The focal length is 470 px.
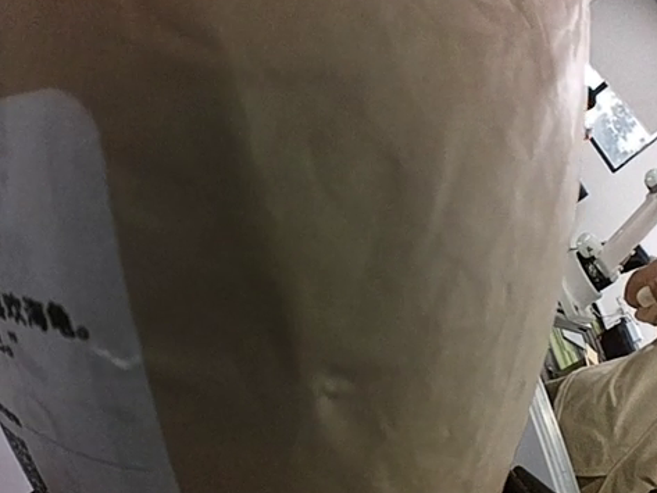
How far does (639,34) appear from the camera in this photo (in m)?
3.640

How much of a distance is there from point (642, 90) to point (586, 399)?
13.661ft

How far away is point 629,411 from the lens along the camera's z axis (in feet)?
2.368

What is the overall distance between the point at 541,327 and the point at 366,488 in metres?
0.036

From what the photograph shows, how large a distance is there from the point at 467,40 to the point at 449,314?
31mm

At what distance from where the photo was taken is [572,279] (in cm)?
80.5

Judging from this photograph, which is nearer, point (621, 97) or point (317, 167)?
point (317, 167)

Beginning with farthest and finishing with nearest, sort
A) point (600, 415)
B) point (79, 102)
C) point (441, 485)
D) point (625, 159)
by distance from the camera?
point (625, 159) > point (600, 415) > point (441, 485) > point (79, 102)

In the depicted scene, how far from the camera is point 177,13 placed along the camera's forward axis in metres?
0.037

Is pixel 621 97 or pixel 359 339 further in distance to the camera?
pixel 621 97

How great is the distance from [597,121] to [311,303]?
489.3 centimetres

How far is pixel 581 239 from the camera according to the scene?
0.831 m

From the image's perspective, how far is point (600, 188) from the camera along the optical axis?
3.976 m

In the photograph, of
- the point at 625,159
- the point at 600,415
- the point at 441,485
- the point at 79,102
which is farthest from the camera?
the point at 625,159

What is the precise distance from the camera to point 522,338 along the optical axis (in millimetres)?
65

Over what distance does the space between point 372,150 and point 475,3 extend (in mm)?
21

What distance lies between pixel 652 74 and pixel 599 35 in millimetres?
697

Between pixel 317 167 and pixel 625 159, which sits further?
pixel 625 159

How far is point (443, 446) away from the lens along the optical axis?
61 mm

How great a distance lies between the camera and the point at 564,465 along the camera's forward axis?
56.8 centimetres

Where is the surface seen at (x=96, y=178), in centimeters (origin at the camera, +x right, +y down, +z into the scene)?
(-2.1, -0.6, 4.0)

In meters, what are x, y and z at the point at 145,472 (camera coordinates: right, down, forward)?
(-0.022, 0.028, 0.050)

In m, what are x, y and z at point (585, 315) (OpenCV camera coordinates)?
(0.494, 0.128, 0.812)
